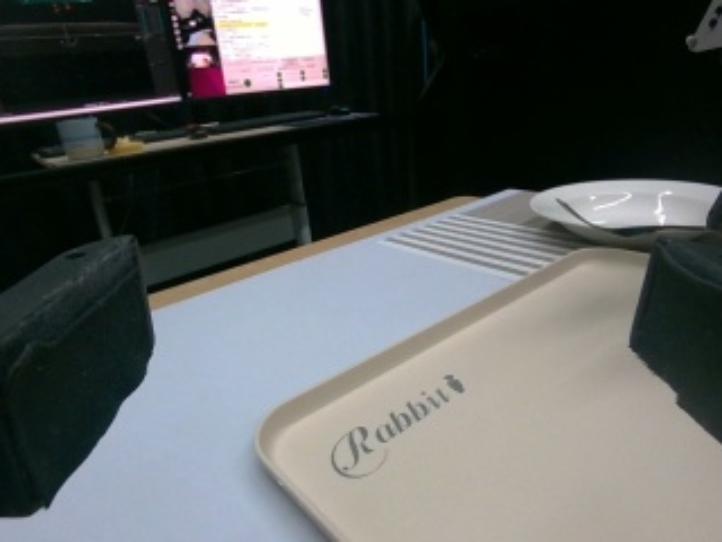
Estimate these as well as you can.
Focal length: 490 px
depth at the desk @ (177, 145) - 127 cm
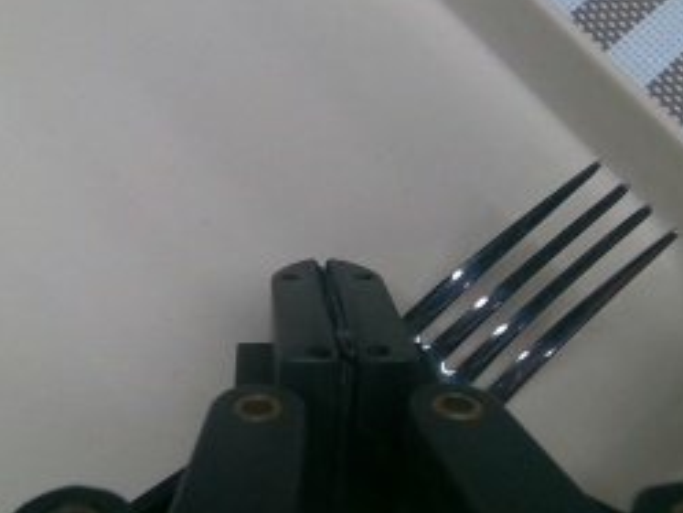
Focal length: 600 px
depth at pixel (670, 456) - 10 cm
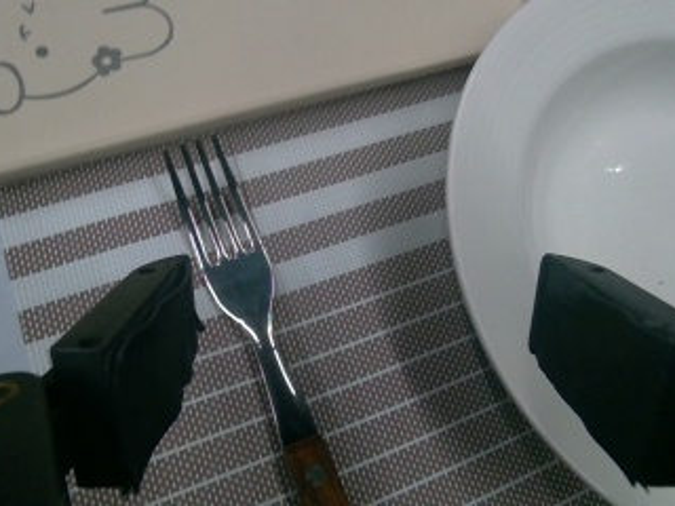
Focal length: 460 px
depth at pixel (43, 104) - 17 cm
